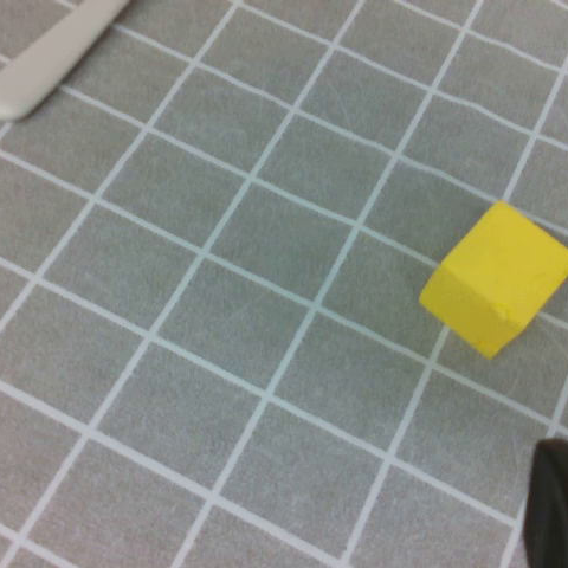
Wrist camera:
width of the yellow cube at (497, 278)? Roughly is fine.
5cm
